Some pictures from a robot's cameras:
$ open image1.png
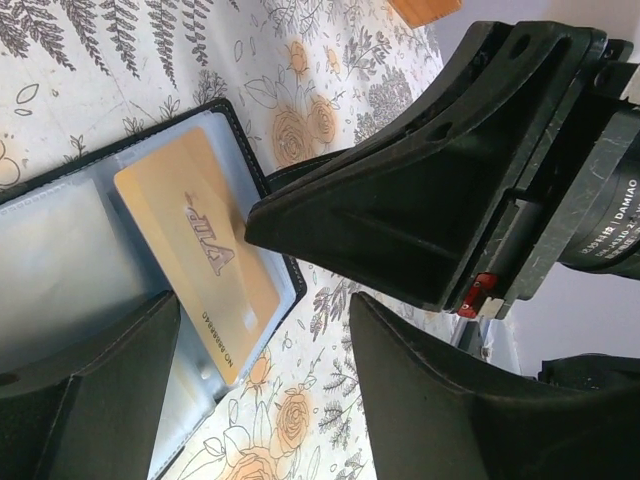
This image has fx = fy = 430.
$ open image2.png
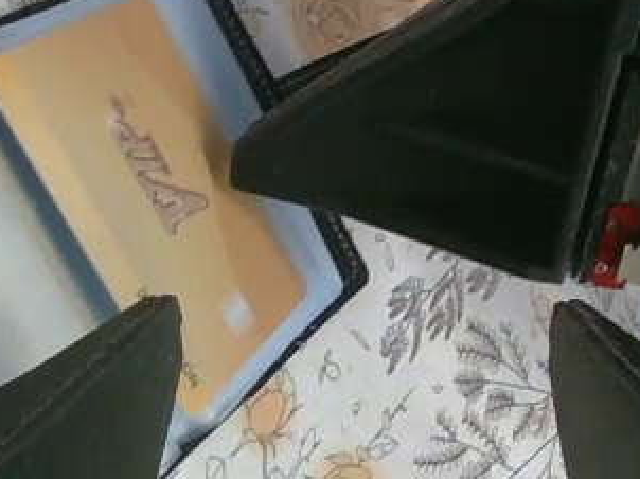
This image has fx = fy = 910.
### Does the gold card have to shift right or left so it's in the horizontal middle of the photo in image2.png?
Right.

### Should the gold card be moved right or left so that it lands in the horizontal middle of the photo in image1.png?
Right.

